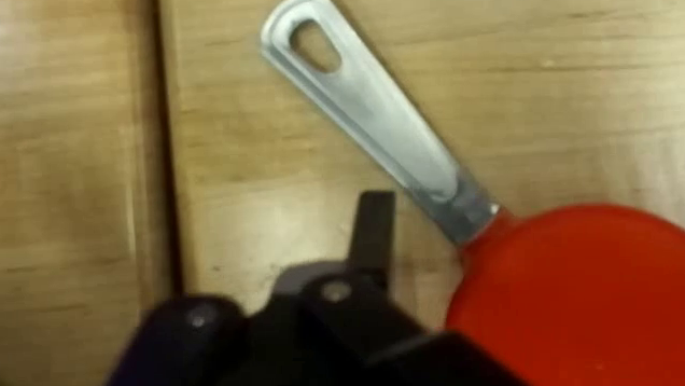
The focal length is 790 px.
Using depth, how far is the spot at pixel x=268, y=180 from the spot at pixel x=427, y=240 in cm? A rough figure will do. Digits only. 4
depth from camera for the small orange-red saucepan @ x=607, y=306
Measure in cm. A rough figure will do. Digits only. 14
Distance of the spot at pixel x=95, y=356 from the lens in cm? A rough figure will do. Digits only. 20
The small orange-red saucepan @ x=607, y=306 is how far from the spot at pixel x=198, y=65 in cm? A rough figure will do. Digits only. 11
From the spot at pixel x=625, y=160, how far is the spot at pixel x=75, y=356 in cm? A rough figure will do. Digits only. 14
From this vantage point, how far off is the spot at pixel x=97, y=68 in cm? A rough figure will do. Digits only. 20
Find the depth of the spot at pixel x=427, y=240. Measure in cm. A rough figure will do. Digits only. 19
